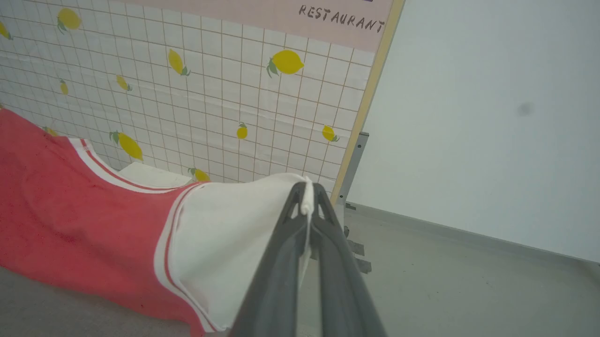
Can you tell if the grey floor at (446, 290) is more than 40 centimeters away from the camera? yes
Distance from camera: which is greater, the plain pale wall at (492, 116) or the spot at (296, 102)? the plain pale wall at (492, 116)
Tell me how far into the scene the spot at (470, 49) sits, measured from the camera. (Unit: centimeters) 58.8 centimeters
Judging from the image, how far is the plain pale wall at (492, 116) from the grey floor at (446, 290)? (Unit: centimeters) 57.1 centimeters
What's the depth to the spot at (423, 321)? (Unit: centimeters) 65.8 centimeters
